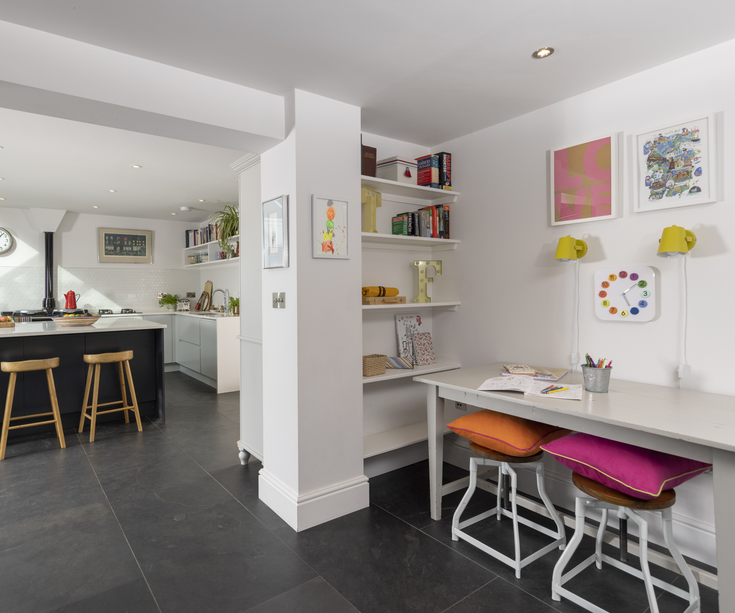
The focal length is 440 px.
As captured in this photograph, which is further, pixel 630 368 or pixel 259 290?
pixel 259 290

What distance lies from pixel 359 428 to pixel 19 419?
328 centimetres

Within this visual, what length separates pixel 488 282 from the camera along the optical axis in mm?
3213

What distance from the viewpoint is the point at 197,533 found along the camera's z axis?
2432 millimetres

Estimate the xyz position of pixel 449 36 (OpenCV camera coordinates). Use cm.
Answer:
(37, -120, 196)

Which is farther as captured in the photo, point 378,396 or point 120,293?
point 120,293

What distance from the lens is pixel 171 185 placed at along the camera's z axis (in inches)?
204

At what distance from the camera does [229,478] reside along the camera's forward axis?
10.4 ft

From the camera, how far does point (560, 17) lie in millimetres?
1823

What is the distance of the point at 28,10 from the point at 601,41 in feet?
7.91

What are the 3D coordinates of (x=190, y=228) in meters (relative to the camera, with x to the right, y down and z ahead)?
(-3.21, -1.41, 7.99)

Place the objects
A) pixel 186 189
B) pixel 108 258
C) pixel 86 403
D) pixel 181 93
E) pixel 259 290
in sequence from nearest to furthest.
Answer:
pixel 181 93 < pixel 259 290 < pixel 86 403 < pixel 186 189 < pixel 108 258

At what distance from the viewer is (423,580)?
2.03 meters

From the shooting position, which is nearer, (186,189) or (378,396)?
(378,396)

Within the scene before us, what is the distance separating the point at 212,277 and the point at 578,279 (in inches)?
247

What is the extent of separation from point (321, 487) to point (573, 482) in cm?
138

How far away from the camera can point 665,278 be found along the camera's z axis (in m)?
2.30

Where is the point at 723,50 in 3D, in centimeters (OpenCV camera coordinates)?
(167, -121, 207)

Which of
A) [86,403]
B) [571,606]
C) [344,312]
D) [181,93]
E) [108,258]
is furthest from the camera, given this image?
[108,258]

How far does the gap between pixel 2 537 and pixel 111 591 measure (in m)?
0.96

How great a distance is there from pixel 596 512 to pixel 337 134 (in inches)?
104

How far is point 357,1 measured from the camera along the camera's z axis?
5.57 feet

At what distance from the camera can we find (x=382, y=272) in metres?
3.33
